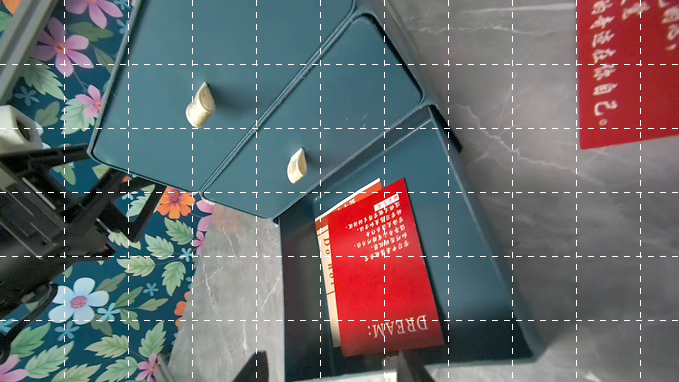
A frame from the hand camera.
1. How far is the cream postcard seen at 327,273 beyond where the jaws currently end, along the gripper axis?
The cream postcard seen at 327,273: 17.4 cm.
